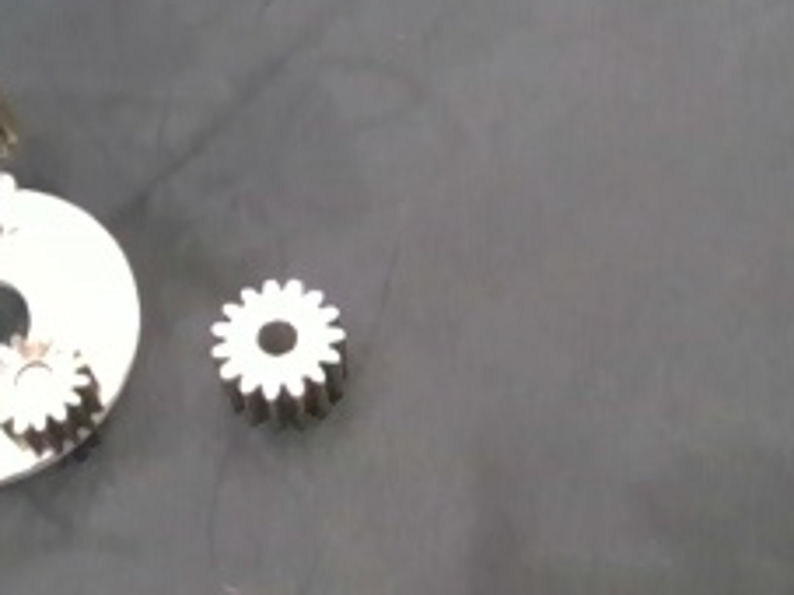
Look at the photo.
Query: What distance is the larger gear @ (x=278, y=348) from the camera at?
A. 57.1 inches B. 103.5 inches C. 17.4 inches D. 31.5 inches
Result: C
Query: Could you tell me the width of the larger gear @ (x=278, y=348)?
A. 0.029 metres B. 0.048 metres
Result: B
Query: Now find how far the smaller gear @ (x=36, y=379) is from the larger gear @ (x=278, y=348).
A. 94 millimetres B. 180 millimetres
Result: A
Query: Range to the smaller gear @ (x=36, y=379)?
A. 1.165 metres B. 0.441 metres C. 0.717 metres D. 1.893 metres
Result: B
